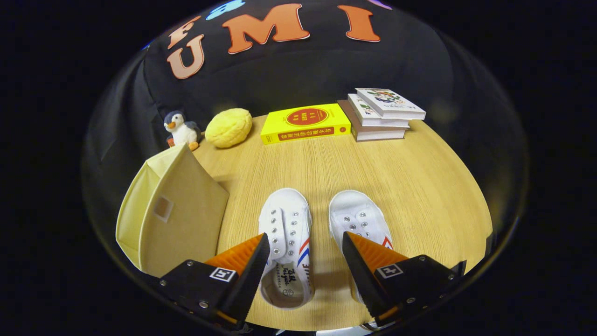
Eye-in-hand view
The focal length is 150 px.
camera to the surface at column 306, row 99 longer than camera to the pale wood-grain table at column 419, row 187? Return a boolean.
True
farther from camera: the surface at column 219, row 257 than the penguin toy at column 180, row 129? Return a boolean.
False
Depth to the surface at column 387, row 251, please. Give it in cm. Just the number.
9.2
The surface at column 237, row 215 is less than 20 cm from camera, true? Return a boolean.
False
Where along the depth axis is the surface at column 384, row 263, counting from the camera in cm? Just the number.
7.6
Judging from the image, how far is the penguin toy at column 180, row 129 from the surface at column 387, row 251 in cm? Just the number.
73.1
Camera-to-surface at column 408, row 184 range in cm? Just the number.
27.2
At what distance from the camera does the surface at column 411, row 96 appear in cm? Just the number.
52.3
